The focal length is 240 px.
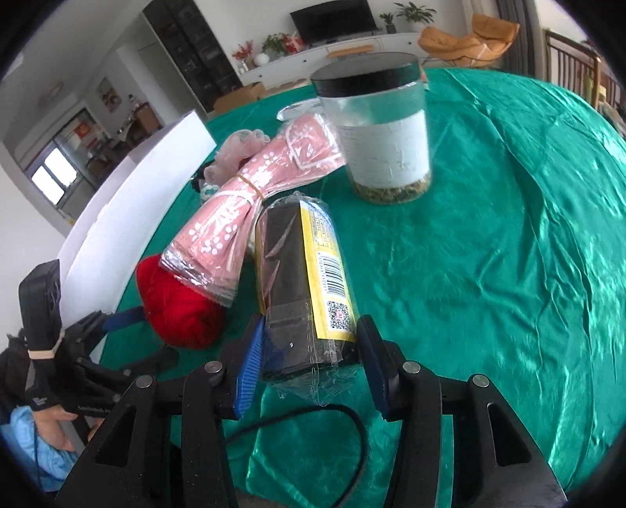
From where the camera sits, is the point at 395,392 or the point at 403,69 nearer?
the point at 395,392

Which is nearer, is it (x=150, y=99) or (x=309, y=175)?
(x=309, y=175)

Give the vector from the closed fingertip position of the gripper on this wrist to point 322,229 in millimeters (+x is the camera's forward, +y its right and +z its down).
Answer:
(4, 5, -52)

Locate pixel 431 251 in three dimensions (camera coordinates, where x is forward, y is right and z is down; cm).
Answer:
(17.3, 9.5, -0.5)

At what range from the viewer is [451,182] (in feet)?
0.665

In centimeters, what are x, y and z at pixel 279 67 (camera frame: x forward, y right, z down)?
(219.4, -36.3, -225.6)

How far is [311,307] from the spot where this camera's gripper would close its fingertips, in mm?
29

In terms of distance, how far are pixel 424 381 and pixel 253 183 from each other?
178 mm

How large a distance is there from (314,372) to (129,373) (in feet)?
0.467

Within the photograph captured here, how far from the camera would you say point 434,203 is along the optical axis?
0.646 feet

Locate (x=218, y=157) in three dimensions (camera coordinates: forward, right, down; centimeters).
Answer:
(25.2, -10.7, -11.8)

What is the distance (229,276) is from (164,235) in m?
0.238

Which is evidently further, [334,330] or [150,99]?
[150,99]

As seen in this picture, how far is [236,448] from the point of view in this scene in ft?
0.439

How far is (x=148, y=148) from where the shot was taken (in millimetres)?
475

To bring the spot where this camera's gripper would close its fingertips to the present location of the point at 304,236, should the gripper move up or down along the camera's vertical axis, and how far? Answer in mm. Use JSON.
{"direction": "up", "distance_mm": 48}

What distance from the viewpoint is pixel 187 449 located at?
39mm

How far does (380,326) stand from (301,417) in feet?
0.274

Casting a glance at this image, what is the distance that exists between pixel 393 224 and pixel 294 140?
11.4 cm

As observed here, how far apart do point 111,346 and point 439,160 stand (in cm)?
48.6

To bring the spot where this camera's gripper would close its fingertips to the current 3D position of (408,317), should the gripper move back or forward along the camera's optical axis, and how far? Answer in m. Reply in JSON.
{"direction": "forward", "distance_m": 0.024}

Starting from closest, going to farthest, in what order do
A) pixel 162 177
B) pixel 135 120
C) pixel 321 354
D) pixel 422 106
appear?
pixel 321 354
pixel 422 106
pixel 162 177
pixel 135 120

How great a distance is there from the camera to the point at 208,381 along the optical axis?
65 millimetres

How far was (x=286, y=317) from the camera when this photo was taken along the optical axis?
0.105 meters

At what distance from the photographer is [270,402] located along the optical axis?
15.0cm

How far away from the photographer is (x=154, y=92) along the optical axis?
281.4 centimetres

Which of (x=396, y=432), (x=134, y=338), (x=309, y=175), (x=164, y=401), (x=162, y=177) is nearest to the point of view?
(x=164, y=401)
